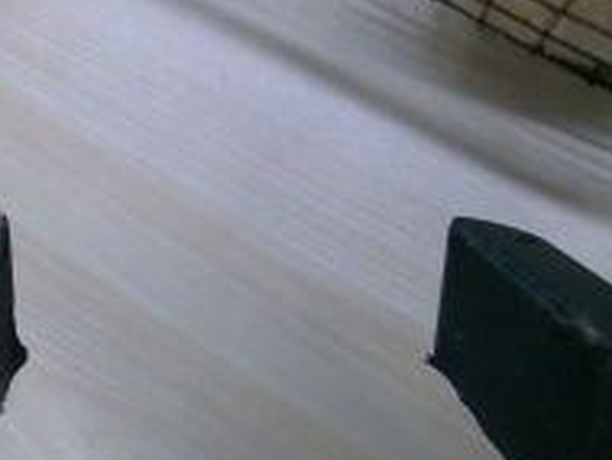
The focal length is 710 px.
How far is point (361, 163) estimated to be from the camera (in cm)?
17.7

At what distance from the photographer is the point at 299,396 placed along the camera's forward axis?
17.3cm

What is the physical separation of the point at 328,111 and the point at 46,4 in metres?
0.087

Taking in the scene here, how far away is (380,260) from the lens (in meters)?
0.174

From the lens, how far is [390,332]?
172 millimetres

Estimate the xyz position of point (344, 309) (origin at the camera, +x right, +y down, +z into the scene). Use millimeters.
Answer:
(8, 19, 174)

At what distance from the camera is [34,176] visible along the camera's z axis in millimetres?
186

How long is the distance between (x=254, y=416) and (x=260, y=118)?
0.074m

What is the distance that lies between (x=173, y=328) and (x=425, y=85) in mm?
86

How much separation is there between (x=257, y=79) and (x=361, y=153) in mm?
33

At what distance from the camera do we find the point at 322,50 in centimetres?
18.0

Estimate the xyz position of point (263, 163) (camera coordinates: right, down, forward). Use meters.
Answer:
(-0.011, -0.017, 0.179)

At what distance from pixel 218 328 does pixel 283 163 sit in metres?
0.044

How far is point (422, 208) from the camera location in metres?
0.174

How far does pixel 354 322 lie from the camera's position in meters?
0.173

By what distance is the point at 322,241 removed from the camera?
0.577 ft

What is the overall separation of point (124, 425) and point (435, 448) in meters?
0.075

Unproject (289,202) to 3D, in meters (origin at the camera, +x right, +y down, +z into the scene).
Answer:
(-0.005, -0.007, 0.178)
